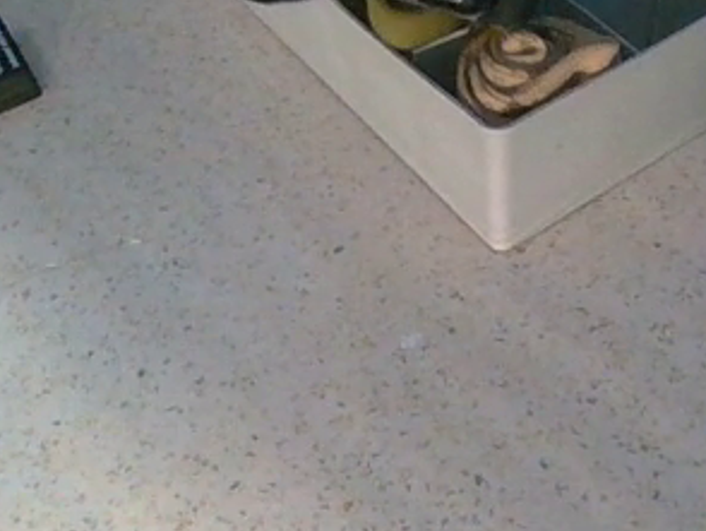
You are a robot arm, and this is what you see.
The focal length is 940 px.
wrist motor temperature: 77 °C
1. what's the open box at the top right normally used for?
It's normally used for holding and organizing small items.
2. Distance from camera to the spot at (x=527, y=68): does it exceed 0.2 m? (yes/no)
Yes
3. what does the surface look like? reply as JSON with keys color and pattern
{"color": "light grey-beige", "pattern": "speckled"}
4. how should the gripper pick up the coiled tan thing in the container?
Grip it gently from above across the whole coil so it doesn't unravel or snag on the container wall.
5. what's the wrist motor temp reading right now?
The wrist motor temperature reads 77 °C.
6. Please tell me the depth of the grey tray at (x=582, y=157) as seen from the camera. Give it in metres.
Roughly 0.414 m
